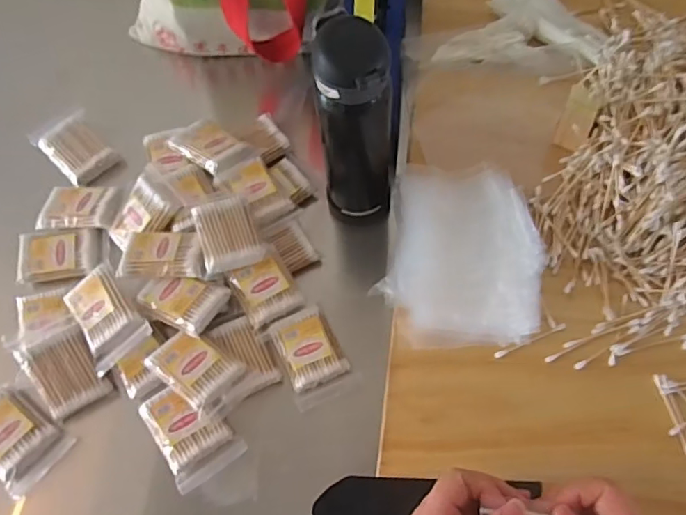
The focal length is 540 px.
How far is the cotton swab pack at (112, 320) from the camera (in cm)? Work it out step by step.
Endpoints: (76, 284), (124, 352)
Physical size ≈ 7.9 cm
Size in pixels = sqrt((124 - 76)^2 + (352 - 284)^2) = 83 px
Distance from the camera = focal length * physical size / size in pixels = 540 * 7.9 / 83 = 51.4 cm
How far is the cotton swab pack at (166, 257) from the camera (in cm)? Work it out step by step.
Endpoints: (120, 256), (203, 257)
Physical size ≈ 8.0 cm
Size in pixels = sqrt((203 - 120)^2 + (257 - 256)^2) = 83 px
Distance from the camera = focal length * physical size / size in pixels = 540 * 8.0 / 83 = 52.0 cm
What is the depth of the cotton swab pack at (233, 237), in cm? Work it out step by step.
Endpoints: (214, 199), (239, 269)
Physical size ≈ 7.3 cm
Size in pixels = sqrt((239 - 214)^2 + (269 - 199)^2) = 74 px
Distance from the camera = focal length * physical size / size in pixels = 540 * 7.3 / 74 = 53.3 cm
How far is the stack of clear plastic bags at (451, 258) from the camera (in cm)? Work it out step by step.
Endpoints: (465, 174), (465, 344)
Physical size ≈ 15.9 cm
Size in pixels = 344 - 174 = 170 px
Distance from the camera = focal length * physical size / size in pixels = 540 * 15.9 / 170 = 50.5 cm
